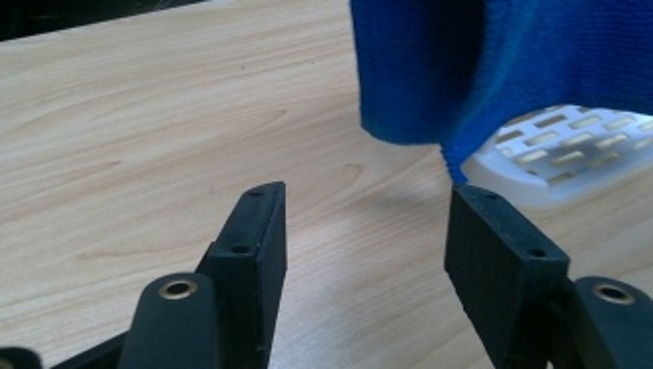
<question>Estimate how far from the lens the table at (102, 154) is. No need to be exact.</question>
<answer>Around 10 in.</answer>
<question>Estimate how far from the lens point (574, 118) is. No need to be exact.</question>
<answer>Around 9 in.</answer>
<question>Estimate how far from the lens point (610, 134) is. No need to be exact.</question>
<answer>Around 9 in.</answer>
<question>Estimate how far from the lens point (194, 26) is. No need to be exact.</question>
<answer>Around 14 in.</answer>
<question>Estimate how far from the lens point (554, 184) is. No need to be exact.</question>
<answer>Around 8 in.</answer>
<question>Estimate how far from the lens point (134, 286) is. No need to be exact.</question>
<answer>Around 7 in.</answer>
